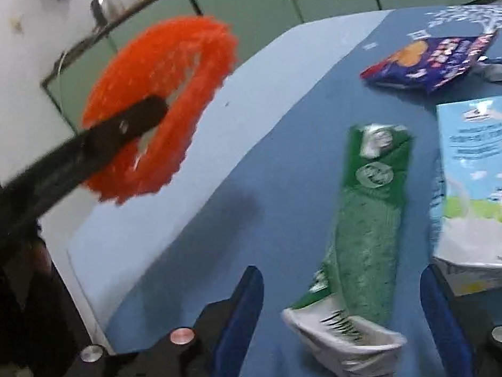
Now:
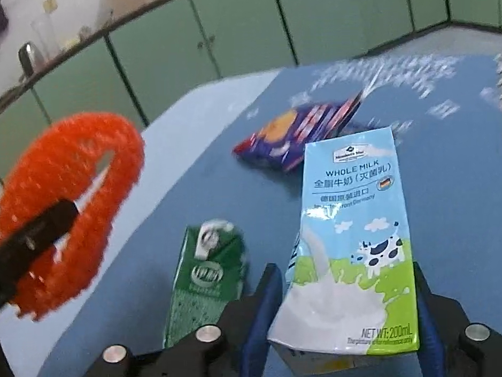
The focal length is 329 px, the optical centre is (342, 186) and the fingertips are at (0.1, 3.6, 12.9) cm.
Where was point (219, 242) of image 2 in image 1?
[391, 142]
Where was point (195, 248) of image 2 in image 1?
[361, 147]
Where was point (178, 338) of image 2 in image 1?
[345, 240]
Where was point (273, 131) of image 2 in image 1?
[405, 57]
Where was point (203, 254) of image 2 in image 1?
[372, 153]
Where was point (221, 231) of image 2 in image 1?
[392, 131]
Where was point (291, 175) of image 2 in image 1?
[432, 98]
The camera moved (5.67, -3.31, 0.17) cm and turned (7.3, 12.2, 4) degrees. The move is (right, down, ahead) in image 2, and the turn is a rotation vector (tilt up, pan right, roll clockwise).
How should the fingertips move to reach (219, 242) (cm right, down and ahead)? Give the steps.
In image 1: (391, 142)
Lens distortion: too large to triangulate
Estimated depth: about 17.6 cm
Right of the camera: about -7.0 cm
Down from the camera: about 3.2 cm
Offset = (right, down, depth) - fingertips = (-7.0, 3.2, 17.6) - (0.1, 3.6, 12.9) = (-7.1, -0.4, 4.7) cm
Between the fingers? no
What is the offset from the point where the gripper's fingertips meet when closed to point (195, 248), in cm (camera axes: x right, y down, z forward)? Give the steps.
In image 1: (361, 147)
Lens distortion: too large to triangulate
Estimated depth: about 17.2 cm
Right of the camera: about -8.4 cm
Down from the camera: about 3.6 cm
Offset = (right, down, depth) - fingertips = (-8.4, 3.6, 17.2) - (0.1, 3.6, 12.9) = (-8.5, 0.0, 4.3) cm
Between the fingers? no
